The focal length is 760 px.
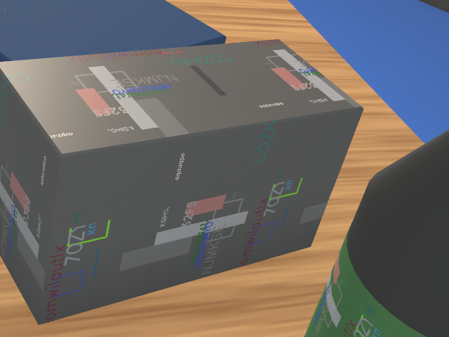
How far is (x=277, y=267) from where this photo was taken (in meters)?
0.341

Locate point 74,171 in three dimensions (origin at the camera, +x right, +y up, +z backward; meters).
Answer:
(-0.048, -0.001, -0.247)

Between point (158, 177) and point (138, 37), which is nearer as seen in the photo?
point (158, 177)

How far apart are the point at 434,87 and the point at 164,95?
7.129 ft

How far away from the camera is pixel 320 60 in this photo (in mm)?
532

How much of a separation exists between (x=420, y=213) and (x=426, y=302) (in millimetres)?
21

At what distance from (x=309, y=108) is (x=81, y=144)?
3.89 inches

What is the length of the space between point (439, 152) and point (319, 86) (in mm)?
133

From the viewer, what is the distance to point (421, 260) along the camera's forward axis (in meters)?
0.184

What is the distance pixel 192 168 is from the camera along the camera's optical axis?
0.911 feet

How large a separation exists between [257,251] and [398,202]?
0.483ft

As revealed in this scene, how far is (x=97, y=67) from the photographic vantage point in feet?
0.953

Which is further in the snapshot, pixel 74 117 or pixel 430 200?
pixel 74 117

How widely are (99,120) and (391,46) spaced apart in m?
2.377

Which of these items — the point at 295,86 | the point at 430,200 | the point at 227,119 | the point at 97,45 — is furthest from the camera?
the point at 97,45

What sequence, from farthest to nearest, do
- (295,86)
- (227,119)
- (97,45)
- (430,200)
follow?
(97,45), (295,86), (227,119), (430,200)

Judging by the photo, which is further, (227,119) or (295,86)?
(295,86)

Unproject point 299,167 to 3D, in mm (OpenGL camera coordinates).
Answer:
(31, 0, -314)

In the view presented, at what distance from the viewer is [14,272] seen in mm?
295

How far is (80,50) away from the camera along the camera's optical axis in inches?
14.13

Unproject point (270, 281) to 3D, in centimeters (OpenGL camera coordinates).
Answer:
(2.0, -4.9, -33.2)

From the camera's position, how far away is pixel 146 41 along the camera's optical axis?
1.254 feet

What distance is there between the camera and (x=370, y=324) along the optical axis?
0.653ft
